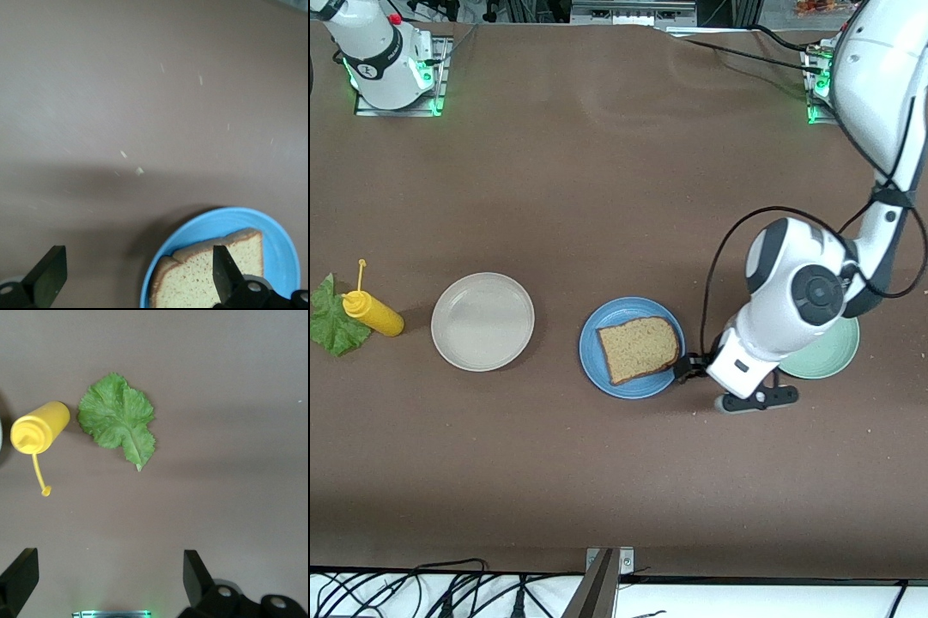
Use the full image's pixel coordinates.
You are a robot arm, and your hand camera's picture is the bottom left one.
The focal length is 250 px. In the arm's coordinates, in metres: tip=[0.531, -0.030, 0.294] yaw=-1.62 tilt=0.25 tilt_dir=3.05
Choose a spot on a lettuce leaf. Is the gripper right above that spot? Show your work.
Lettuce leaf: pixel (118, 419)
Where the gripper would land: (122, 442)
Offset right in the picture ~ -0.006 m
Offset up in the picture ~ 0.039 m
Picture right, in the arm's axes = (cos(yaw), sin(yaw)) = (cos(-1.62), sin(-1.62)) = (-0.049, -0.999)
Picture up, in the arm's axes = (-sin(yaw), cos(yaw)) = (0.999, -0.049)
Move = offset right * picture right + offset up * picture up = -0.006 * (-0.049, -0.999) + 0.039 * (0.999, -0.049) = (0.039, 0.004) m
Target = tip + move = (0.531, -0.030) + (0.039, 0.004) = (0.570, -0.026) m
Distance to move = sqrt(0.039**2 + 0.004**2) = 0.039 m
Lined up (within 0.02 m)? 0.039 >= 0.02, so no
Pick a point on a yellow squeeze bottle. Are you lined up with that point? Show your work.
Yellow squeeze bottle: pixel (39, 429)
Where the gripper would land: (122, 442)
Offset right in the picture ~ -0.091 m
Offset up in the picture ~ 0.053 m
Picture right, in the arm's axes = (cos(yaw), sin(yaw)) = (cos(-1.62), sin(-1.62)) = (-0.049, -0.999)
Picture up, in the arm's axes = (-sin(yaw), cos(yaw)) = (0.999, -0.049)
Move = offset right * picture right + offset up * picture up = -0.091 * (-0.049, -0.999) + 0.053 * (0.999, -0.049) = (0.057, 0.088) m
Target = tip + move = (0.531, -0.030) + (0.057, 0.088) = (0.588, 0.058) m
Distance to move = sqrt(0.057**2 + 0.088**2) = 0.105 m
Lined up (within 0.02 m)? 0.105 >= 0.02, so no
